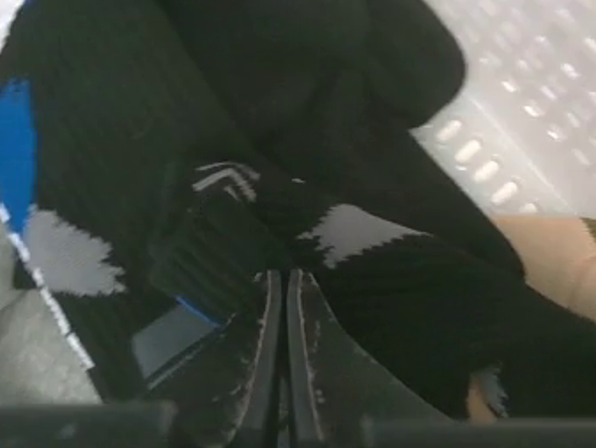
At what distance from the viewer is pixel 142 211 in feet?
0.644

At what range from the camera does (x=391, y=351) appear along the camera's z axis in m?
0.183

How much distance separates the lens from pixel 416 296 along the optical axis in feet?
0.606

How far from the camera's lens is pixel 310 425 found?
78 millimetres

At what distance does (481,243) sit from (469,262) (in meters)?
0.012

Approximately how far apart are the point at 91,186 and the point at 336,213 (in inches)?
2.90

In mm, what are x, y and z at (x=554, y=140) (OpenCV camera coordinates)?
(82, -26, 221)

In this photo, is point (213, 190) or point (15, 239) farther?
point (15, 239)

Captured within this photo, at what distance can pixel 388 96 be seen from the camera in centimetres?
22.1

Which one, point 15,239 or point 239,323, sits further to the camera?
point 15,239

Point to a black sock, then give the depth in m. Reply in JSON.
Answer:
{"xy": [73, 177], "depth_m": 0.202}

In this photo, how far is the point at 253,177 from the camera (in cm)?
18.6

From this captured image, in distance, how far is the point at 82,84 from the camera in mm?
201

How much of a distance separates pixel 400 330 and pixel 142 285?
7.4 centimetres

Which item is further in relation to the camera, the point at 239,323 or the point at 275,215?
the point at 275,215

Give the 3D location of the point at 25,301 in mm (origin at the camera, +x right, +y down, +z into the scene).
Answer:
(-92, 26, 231)

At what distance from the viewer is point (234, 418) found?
0.260ft

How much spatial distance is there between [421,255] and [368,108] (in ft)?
0.182
